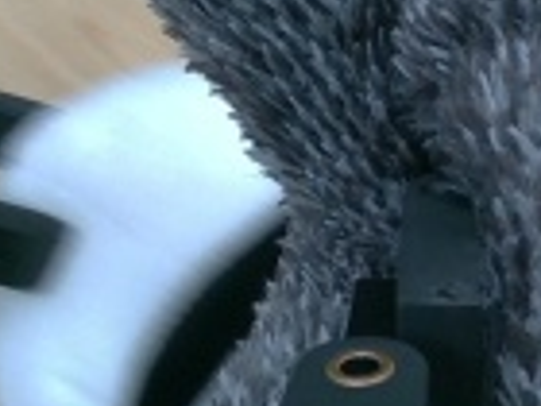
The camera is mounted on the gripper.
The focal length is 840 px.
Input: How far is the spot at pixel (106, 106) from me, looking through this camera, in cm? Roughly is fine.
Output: 25 centimetres
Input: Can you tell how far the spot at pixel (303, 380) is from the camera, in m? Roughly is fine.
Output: 0.07 metres
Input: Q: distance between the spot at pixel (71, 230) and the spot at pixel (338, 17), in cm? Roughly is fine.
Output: 16 centimetres
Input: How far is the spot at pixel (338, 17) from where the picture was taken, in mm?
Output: 96 millimetres
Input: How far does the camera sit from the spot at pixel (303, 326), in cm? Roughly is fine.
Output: 11 centimetres
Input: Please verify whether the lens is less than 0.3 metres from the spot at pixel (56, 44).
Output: no
